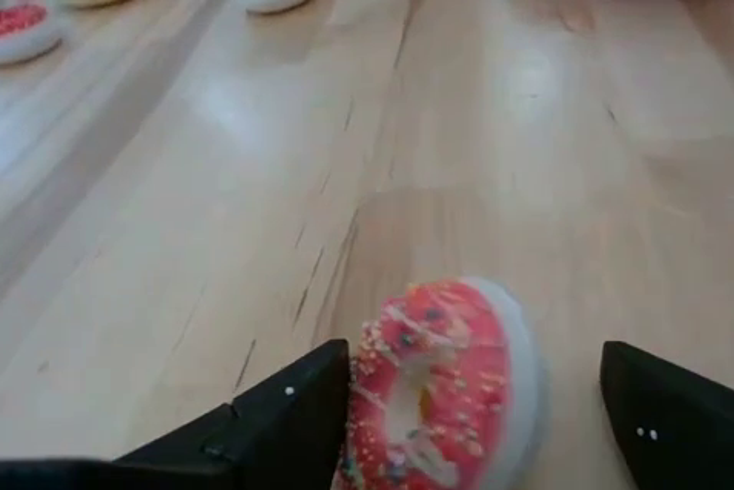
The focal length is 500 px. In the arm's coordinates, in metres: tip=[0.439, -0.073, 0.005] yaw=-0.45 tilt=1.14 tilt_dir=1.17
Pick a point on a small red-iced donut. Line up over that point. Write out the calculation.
Small red-iced donut: at (11, 33)
Where the gripper would land: (480, 368)
Error right in the picture: about -0.246 m
Error up in the picture: about 0.232 m
Picture right, in the arm's axes = (cos(yaw), sin(yaw)) = (cos(-0.45), sin(-0.45)) = (0.900, -0.435)
Picture up, in the arm's axes = (-sin(yaw), cos(yaw)) = (0.435, 0.900)
Move = error right * picture right + error up * picture up = -0.246 * (0.900, -0.435) + 0.232 * (0.435, 0.900) = (-0.120, 0.316) m
New position = tip + move = (0.439, -0.073) + (-0.120, 0.316) = (0.319, 0.243) m
Distance to move = sqrt((-0.120)^2 + 0.316^2) = 0.338 m
Lined up to begin with (within 0.02 m)? 0.338 >= 0.02, so no
